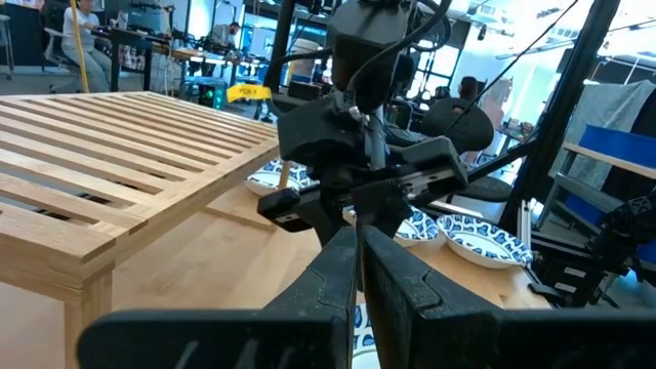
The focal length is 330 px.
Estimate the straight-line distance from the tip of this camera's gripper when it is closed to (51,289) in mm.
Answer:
148

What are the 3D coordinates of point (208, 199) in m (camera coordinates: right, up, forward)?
(-0.095, -0.009, 0.256)

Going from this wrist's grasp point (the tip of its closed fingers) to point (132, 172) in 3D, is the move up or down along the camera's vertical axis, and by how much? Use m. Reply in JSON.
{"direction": "up", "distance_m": 0.030}

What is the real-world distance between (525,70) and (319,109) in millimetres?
4930

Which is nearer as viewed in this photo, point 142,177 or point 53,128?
point 142,177

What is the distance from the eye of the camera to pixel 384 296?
0.255 ft

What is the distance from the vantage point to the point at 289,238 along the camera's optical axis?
21.77 inches

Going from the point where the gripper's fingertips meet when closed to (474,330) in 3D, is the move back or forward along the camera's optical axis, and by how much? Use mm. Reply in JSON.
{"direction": "back", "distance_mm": 69}

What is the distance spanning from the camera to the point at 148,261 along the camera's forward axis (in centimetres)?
41.1

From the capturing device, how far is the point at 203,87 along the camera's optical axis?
3.581 meters

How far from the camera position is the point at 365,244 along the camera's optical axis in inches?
3.70

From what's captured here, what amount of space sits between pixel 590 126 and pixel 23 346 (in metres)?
3.707

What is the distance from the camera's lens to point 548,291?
57.4 centimetres

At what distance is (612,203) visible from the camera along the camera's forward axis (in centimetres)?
247.5

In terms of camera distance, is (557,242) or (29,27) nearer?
(557,242)

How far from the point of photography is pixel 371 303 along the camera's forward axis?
0.090 m

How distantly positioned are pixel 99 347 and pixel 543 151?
2.722 feet

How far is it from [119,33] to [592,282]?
386.4 cm

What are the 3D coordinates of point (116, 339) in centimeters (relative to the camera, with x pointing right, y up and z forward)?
(-2.3, -1.6, 3.4)

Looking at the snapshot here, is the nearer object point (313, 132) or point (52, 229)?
point (52, 229)

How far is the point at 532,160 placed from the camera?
2.356ft

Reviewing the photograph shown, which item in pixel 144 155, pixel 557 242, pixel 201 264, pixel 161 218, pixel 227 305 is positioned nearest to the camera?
pixel 161 218

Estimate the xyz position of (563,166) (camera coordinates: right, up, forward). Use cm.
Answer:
(223.1, 20.2, 315.4)

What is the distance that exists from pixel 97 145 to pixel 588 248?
97.4cm

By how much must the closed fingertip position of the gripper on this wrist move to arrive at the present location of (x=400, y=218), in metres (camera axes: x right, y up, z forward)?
(0.046, -0.006, 0.158)

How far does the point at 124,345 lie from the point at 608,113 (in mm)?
3771

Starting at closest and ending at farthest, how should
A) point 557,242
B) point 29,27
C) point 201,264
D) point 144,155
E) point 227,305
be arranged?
1. point 144,155
2. point 227,305
3. point 201,264
4. point 557,242
5. point 29,27
